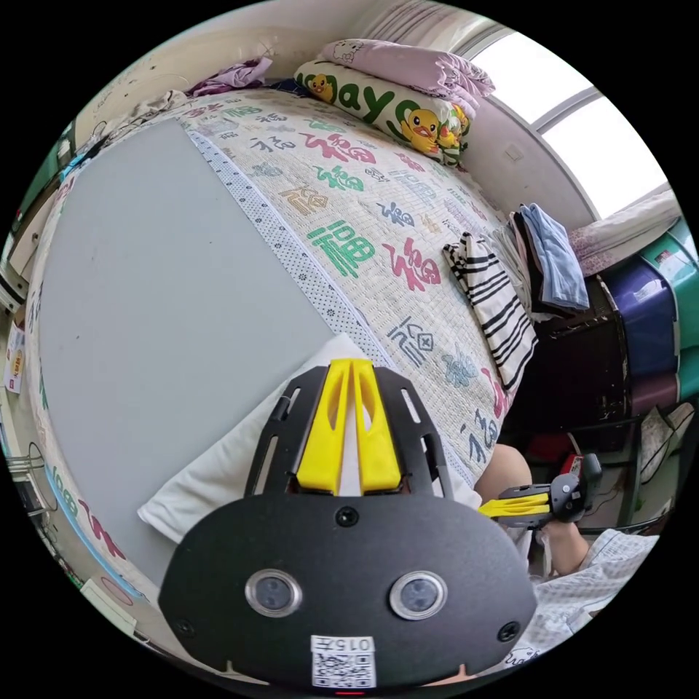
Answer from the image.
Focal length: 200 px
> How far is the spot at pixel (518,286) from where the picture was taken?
Looks like 59.5 centimetres.
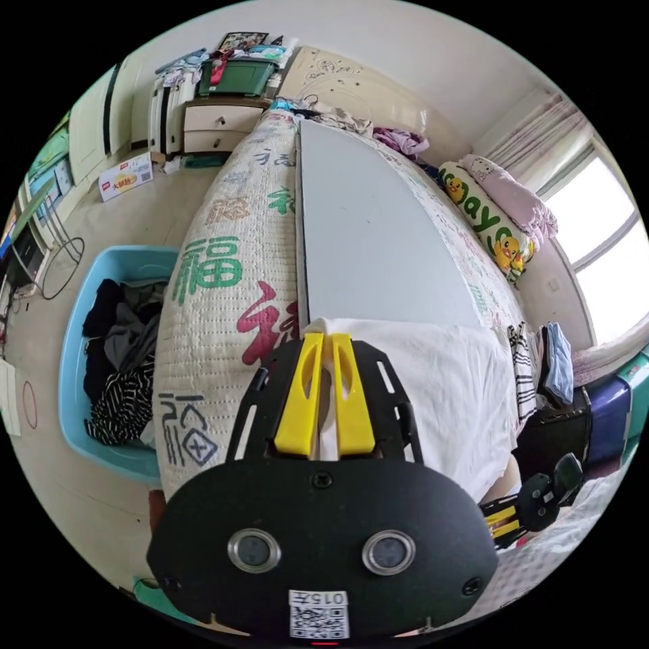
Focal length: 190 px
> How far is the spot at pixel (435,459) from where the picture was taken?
Looks like 19.5 centimetres.
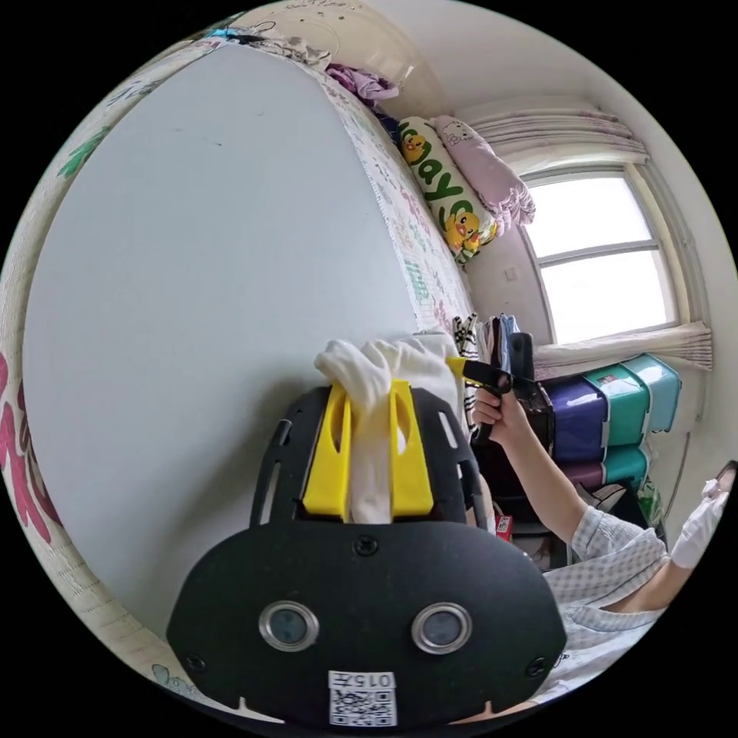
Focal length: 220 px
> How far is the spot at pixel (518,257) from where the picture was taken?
Looks like 142.7 centimetres.
